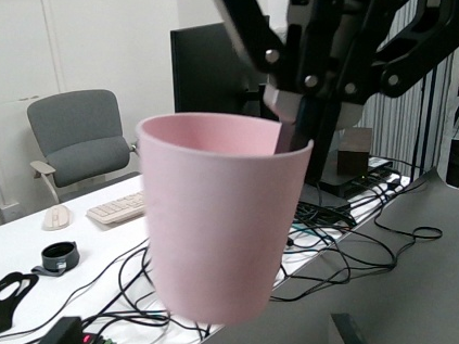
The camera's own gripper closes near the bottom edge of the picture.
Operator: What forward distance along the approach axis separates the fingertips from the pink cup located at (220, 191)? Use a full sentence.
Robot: Along the gripper's pointing direction, the pink cup located at (220, 191) lies ahead of the fingertips by 0.017 m.
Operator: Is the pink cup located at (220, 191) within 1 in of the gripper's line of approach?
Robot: No.
